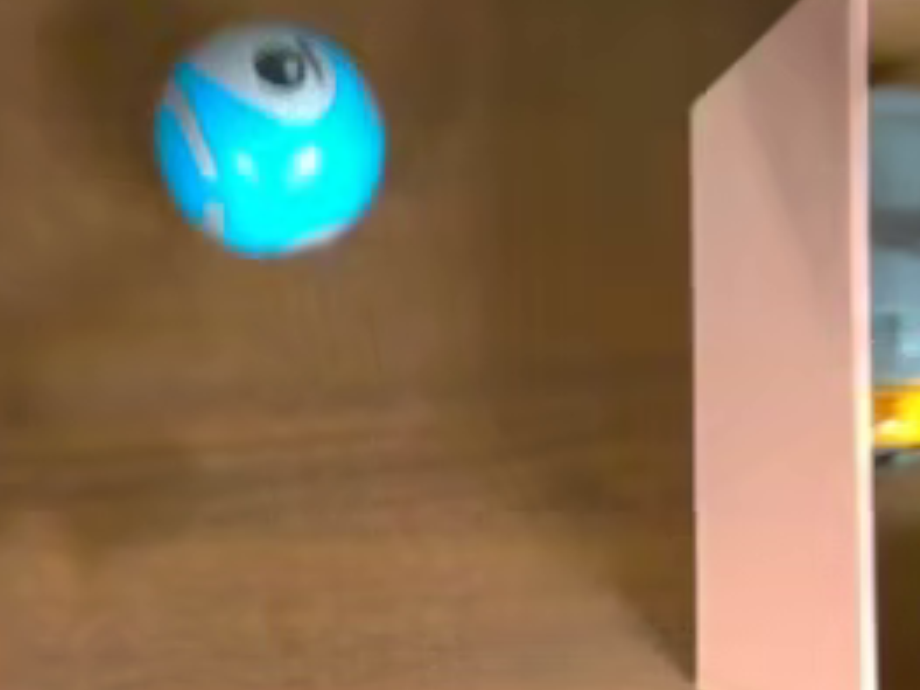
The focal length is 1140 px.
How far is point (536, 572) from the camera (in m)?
0.350
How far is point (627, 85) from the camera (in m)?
0.362
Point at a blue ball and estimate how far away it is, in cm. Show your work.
Position in the image: (267, 120)
Endpoints: (227, 34), (310, 242)
Apparent size = sqrt((310 - 227)^2 + (242 - 34)^2) = 224 px
Actual size: about 5.6 cm
Distance from the camera = focal length * actual size / apparent size = 1140 * 5.6 / 224 = 28.5 cm
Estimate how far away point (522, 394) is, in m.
0.352
